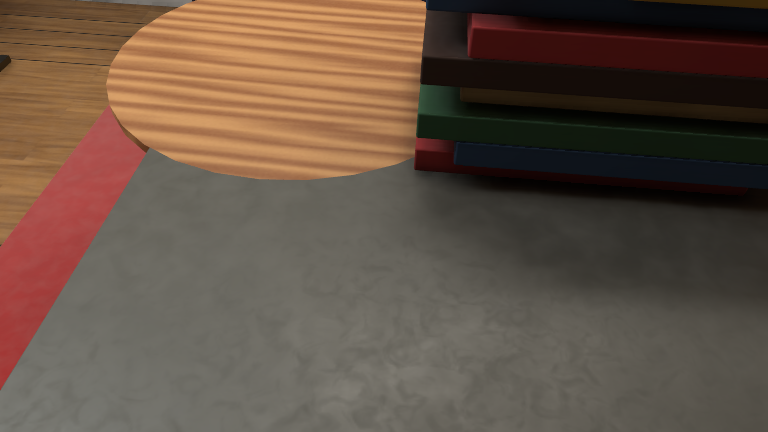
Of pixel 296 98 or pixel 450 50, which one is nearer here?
pixel 450 50

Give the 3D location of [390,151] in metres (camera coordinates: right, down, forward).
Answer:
(0.011, -0.108, 1.014)

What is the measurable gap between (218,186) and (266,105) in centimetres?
23.0

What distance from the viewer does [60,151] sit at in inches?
84.34

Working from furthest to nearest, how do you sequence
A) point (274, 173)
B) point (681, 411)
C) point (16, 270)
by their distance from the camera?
point (16, 270), point (274, 173), point (681, 411)

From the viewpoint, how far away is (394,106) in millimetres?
1112

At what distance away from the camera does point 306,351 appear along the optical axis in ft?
2.387

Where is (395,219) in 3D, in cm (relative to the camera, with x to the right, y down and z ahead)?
(1.7, 0.5, 89.6)

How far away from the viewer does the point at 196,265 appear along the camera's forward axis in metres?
0.822

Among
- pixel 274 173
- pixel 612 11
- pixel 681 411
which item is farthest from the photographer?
pixel 274 173

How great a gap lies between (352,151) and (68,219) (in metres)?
1.251

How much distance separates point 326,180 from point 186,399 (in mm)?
403

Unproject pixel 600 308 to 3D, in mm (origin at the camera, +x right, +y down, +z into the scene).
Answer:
(280, 120, 785)

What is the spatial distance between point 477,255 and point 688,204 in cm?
35.8

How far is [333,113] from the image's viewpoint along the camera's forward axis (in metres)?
1.091

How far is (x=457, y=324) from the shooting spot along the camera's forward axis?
0.762 m

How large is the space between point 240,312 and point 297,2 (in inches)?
35.35

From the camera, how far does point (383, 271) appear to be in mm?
822

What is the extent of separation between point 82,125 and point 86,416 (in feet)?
6.132

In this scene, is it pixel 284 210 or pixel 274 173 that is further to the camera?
pixel 274 173

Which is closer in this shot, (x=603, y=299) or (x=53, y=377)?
(x=53, y=377)

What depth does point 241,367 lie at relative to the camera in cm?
71.0

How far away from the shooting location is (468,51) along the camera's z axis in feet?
2.595
